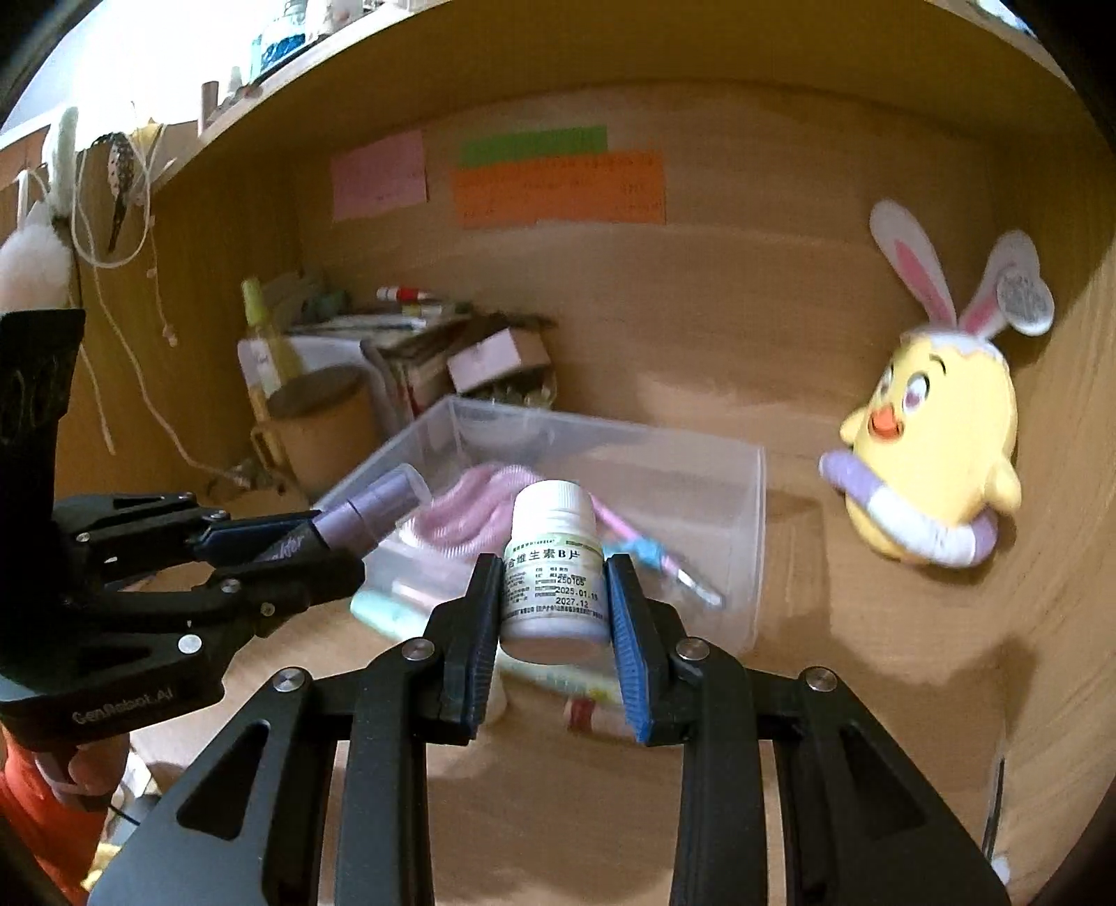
Input: Can you estimate how wide the small bottle at (556, 599) actually is in centimeters?
Output: 2.6 cm
Input: Given the small bottle at (556, 599) and the yellow chick plush at (920, 479), return the one farther from the camera.
Output: The yellow chick plush
Input: Checking: how far is the yellow chick plush at (920, 479) from the small bottle at (556, 599) in centimeters?
Output: 25.8 cm
